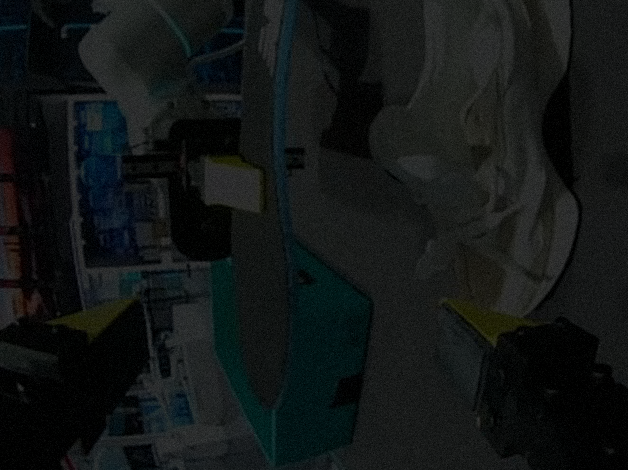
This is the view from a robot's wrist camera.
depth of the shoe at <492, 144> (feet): 0.7
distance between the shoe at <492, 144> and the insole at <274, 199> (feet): 0.4
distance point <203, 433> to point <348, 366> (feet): 16.3
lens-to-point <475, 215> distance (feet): 0.8
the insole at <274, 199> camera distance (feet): 0.6
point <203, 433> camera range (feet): 15.2
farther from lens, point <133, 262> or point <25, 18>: point <133, 262>
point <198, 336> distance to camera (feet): 16.7
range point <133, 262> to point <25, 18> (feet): 14.4
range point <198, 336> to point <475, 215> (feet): 17.4
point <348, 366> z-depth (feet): 1.8
